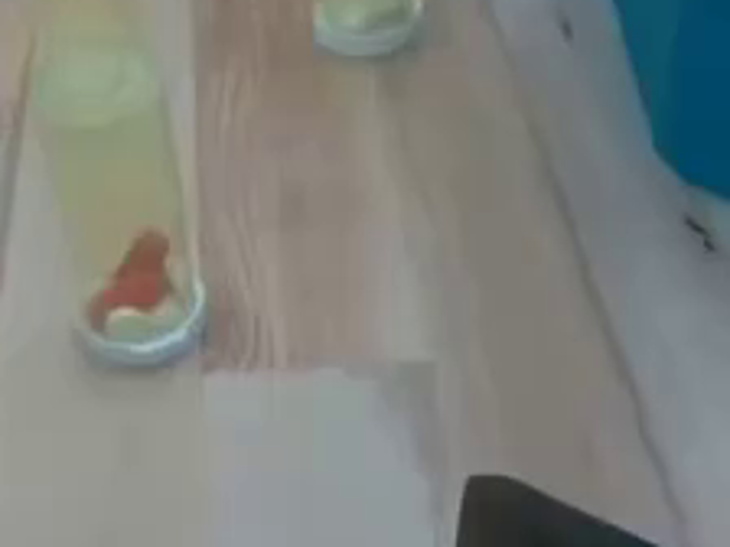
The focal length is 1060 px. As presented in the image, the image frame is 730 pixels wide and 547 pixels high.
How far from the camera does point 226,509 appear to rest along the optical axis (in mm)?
187

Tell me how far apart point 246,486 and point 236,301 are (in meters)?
0.046

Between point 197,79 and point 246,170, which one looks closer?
point 246,170

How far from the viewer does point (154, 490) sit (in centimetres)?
18.9

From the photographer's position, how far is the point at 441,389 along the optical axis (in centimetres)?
20.8

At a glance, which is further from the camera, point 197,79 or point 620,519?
point 197,79

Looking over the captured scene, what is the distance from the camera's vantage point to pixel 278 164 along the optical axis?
0.253m

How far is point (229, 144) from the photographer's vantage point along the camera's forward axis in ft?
0.843

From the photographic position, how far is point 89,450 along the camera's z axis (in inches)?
7.65

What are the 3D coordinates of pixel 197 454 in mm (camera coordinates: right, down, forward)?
(-31, 34, 195)

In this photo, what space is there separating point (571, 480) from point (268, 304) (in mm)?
68

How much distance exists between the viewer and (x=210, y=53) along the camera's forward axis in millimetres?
282

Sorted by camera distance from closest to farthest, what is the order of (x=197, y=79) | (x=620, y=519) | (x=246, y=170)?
(x=620, y=519), (x=246, y=170), (x=197, y=79)

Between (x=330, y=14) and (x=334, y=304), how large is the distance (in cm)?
9.8

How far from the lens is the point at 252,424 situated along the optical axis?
7.89 inches

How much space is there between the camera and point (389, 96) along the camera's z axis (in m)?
0.270

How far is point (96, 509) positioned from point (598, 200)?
0.127 m

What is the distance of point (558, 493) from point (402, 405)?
31mm

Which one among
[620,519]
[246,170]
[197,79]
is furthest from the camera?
[197,79]

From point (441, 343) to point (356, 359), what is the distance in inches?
0.66

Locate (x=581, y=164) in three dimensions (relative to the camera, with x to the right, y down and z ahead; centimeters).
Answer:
(4.6, -2.4, 25.3)

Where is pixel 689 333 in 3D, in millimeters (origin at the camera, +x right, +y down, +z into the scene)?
(59, 12, 220)

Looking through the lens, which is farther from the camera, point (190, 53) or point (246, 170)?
point (190, 53)
